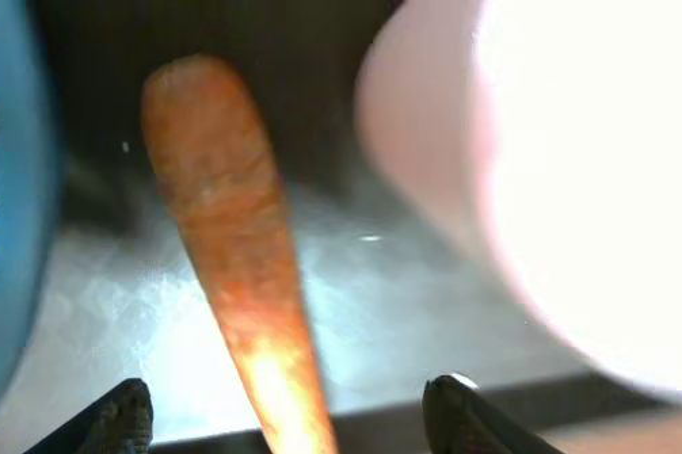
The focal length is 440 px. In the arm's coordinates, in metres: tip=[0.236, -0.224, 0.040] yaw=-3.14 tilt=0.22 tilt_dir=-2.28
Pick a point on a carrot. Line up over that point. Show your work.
Carrot: at (206, 137)
Going straight down, the gripper lands at: (273, 347)
Error right in the picture ≈ -0.015 m
Error up in the picture ≈ 0.054 m
Picture right, in the arm's axes = (cos(yaw), sin(yaw)) = (cos(-3.14), sin(-3.14)) = (-1.000, -0.002)
Picture up, in the arm's axes = (-sin(yaw), cos(yaw)) = (0.002, -1.000)
Move = error right × picture right + error up × picture up = -0.015 × (-1.000, -0.002) + 0.054 × (0.002, -1.000) = (0.015, -0.054) m
Target = tip + move = (0.236, -0.224) + (0.015, -0.054) = (0.251, -0.278) m
Length of the move = √(0.015² + (-0.054)²) = 0.056 m
Lined up to begin with (within 0.02 m)? 0.056 ≥ 0.02, so no
